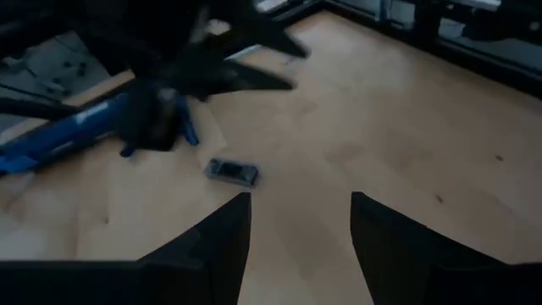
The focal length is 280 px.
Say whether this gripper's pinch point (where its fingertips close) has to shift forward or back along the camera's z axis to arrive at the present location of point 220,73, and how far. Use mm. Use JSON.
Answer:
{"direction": "forward", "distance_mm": 77}

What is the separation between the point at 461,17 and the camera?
0.331m

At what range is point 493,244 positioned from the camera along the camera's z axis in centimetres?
20.9

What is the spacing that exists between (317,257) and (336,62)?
301 millimetres

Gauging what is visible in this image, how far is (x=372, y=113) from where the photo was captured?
0.334m

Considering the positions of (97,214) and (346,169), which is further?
(97,214)

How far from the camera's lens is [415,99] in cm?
32.9

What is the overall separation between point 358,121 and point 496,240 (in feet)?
0.572

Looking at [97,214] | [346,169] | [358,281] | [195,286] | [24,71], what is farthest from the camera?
[24,71]

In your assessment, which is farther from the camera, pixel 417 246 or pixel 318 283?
pixel 318 283

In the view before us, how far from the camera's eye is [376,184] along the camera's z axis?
0.270 meters

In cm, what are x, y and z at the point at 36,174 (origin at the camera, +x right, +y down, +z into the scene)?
(-38.8, 3.4, 45.0)

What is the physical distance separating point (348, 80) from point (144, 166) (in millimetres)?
311

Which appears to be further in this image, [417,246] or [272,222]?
[272,222]

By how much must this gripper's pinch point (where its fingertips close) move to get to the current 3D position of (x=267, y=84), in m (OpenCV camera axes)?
(-0.014, -0.067, 0.083)

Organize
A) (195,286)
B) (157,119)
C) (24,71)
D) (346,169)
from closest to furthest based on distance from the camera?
(195,286), (157,119), (346,169), (24,71)

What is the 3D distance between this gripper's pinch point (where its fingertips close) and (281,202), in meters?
0.180

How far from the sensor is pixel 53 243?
33.9 cm

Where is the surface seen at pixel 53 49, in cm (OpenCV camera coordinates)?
(-220.6, -104.7, 275.5)

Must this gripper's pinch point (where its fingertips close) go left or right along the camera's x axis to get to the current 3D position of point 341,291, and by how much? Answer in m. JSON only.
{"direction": "right", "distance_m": 0.044}

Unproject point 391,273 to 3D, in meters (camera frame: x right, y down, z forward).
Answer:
(0.031, 0.032, 0.072)

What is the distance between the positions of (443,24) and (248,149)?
11.82 inches

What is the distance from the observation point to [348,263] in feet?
0.750

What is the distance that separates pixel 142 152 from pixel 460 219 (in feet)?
1.306

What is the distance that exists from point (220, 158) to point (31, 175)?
13.64 inches

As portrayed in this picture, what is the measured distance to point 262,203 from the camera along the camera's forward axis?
293 mm

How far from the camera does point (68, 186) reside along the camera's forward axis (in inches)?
15.96
